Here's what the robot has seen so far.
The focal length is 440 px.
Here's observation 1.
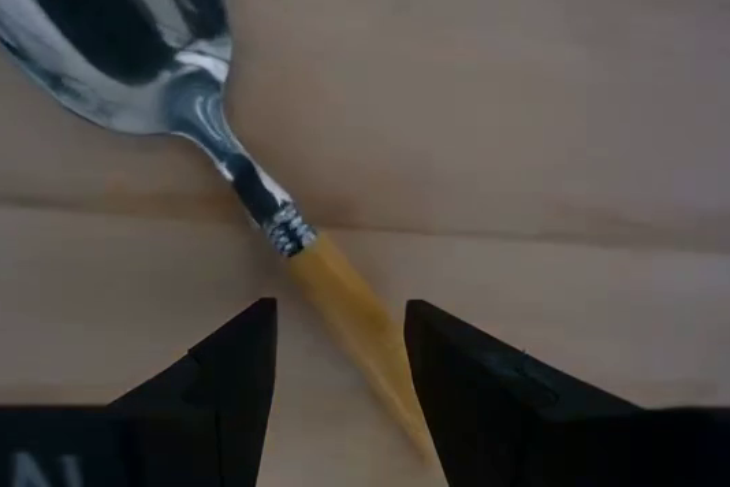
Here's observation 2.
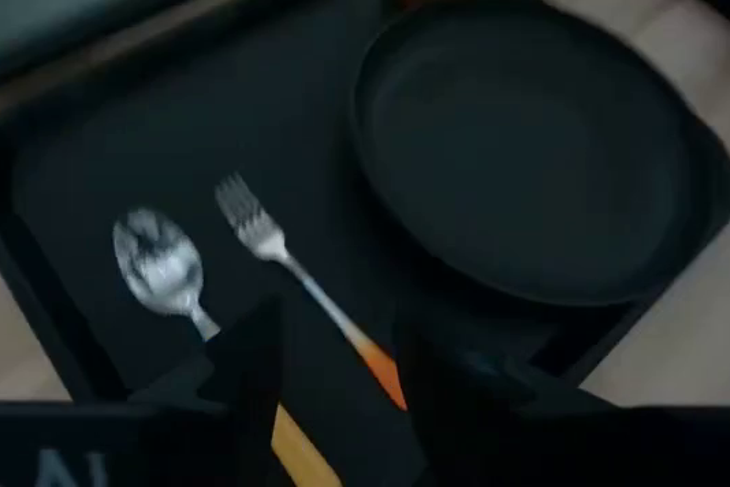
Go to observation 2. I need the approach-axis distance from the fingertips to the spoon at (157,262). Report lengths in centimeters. 14.0 centimetres
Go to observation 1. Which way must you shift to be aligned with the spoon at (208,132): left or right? Left
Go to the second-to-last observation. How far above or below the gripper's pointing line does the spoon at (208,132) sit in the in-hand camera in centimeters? Up: 4.6 centimetres
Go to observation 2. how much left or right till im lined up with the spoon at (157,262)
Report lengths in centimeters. Left: 9.6 centimetres
